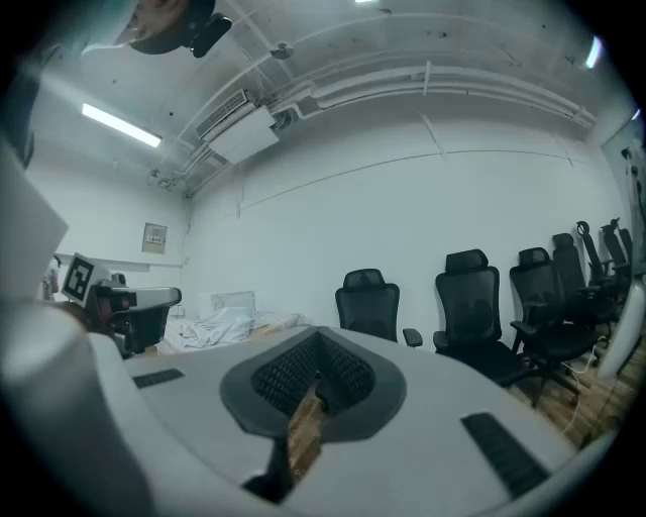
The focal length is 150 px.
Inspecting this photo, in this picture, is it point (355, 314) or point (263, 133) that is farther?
point (263, 133)

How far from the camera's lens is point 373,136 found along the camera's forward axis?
1.362m

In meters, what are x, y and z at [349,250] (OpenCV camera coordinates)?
(0.250, -0.047, 1.360)

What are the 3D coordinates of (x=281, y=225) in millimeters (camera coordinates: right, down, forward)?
(-466, -348, 1690)

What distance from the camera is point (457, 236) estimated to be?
3.323ft

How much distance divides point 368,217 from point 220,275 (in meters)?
2.213

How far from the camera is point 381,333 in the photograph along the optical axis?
1.016 metres

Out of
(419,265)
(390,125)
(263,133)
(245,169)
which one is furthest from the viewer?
(245,169)

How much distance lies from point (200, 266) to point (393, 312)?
3083 millimetres

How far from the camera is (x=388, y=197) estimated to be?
1271 mm

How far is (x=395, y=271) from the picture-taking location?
3.927 ft

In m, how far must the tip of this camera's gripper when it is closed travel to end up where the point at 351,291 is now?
1.178

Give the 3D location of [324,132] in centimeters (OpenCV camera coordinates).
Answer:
(3.2, -154.9, 161.2)

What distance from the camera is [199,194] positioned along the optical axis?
8.919 feet

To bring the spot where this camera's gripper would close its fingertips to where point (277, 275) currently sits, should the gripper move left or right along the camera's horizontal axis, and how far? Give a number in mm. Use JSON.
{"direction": "left", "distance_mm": 491}

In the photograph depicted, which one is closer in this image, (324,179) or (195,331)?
(195,331)

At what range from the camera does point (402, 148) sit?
1.240 m

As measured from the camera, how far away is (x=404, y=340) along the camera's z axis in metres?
1.103

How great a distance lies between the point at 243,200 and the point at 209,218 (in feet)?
3.229

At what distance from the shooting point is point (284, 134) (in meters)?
1.886

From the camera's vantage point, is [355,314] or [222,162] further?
[222,162]

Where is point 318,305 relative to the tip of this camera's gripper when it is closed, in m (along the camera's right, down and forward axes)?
(-0.027, 0.420, 1.316)

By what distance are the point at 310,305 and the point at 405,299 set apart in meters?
0.868

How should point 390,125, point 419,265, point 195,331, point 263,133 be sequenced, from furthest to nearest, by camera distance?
point 263,133, point 390,125, point 419,265, point 195,331

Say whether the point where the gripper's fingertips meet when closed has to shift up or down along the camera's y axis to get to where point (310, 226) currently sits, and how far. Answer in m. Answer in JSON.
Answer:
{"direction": "up", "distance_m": 0.355}

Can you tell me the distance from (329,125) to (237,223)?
5.974ft

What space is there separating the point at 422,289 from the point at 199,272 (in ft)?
10.959
